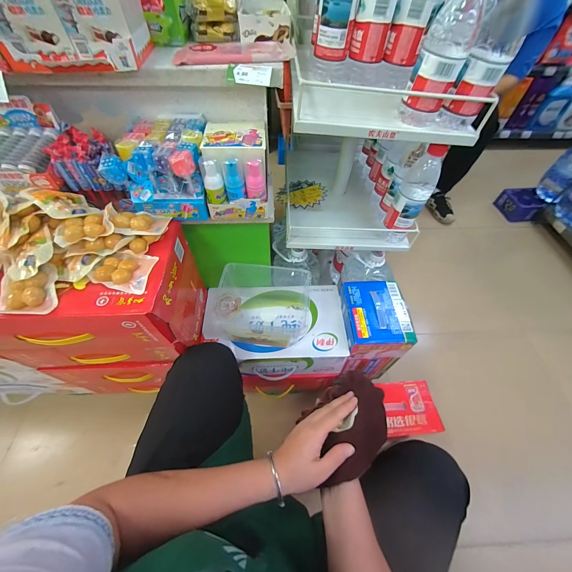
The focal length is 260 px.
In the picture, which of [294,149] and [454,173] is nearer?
[294,149]

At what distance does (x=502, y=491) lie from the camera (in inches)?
52.97

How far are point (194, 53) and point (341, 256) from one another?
25.93 inches

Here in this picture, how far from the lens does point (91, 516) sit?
24.7 centimetres

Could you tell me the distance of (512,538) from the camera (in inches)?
48.53

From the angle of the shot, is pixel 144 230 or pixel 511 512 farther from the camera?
pixel 511 512

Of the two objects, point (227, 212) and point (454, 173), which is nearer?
point (227, 212)

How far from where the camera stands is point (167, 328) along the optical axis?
44.5 cm

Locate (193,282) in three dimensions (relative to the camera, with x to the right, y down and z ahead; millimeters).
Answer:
(-207, -8, 585)

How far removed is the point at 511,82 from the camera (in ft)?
3.99

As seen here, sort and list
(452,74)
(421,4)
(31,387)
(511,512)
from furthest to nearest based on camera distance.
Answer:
(511,512) → (31,387) → (421,4) → (452,74)

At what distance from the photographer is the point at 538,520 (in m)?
1.21

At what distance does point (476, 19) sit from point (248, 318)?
24.47 inches

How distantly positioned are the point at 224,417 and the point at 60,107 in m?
0.62

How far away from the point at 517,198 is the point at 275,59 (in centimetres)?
172.6

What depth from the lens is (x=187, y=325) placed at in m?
0.53

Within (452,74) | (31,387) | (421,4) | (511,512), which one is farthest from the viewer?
(511,512)

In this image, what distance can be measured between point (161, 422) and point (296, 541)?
272mm

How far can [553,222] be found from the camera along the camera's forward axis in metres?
1.41

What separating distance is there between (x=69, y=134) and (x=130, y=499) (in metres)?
0.56

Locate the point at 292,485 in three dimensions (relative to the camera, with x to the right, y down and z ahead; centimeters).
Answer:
(0.8, 24.6, 32.2)

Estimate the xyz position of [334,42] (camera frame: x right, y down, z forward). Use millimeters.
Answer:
(84, -424, 453)

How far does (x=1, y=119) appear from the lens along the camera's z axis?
1.441ft
